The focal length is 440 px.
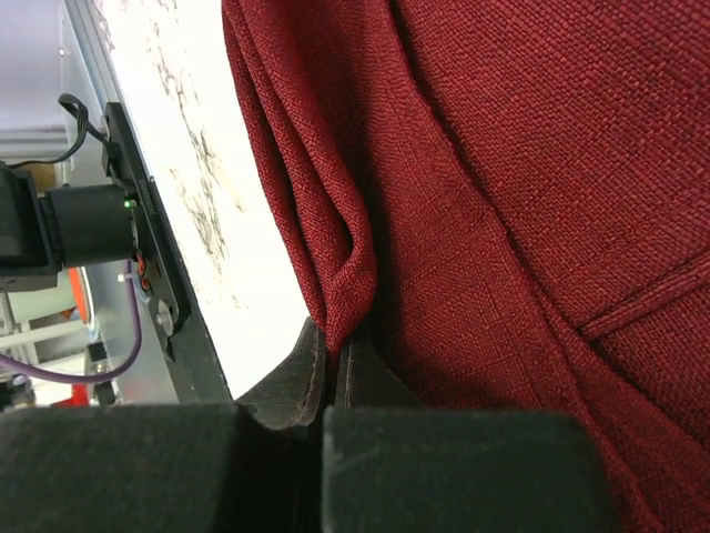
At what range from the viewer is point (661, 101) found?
0.07 m

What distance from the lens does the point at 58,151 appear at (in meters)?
0.63

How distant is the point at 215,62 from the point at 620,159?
0.633ft

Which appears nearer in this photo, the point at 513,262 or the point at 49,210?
the point at 513,262

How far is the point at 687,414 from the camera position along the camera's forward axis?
0.259 ft

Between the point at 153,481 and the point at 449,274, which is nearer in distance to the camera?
the point at 153,481

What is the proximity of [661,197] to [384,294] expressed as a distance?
72mm

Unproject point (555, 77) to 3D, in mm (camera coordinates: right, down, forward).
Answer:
(40, -38, 86)

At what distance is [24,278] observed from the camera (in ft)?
0.99

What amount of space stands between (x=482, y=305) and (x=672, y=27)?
0.06 metres

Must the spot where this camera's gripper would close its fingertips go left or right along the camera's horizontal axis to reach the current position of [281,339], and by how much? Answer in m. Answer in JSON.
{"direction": "left", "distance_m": 0.032}

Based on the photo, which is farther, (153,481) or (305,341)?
(305,341)

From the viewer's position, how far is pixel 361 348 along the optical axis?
0.363ft

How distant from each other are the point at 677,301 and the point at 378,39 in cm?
9.1

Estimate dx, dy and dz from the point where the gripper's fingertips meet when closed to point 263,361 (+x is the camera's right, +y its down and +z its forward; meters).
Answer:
(-0.045, 0.031, 0.088)

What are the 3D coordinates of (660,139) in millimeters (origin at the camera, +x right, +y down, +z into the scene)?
(53, -23, 75)

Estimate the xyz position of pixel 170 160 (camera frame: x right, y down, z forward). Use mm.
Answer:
(-127, -73, 292)

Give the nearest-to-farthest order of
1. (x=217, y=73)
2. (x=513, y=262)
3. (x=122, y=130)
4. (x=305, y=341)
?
(x=513, y=262) → (x=305, y=341) → (x=217, y=73) → (x=122, y=130)

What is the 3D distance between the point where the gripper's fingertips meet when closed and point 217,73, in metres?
0.14

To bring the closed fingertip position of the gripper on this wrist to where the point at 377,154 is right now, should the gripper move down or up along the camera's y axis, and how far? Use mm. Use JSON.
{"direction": "up", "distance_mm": 51}

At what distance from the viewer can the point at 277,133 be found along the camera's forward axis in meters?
0.12

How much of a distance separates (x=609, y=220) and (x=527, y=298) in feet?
0.07

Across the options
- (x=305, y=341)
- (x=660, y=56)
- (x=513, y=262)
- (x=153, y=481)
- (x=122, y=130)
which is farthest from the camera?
(x=122, y=130)

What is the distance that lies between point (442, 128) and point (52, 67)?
611mm

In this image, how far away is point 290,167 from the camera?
0.401ft

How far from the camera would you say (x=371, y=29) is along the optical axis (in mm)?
115

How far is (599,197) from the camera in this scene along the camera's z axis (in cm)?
8.3
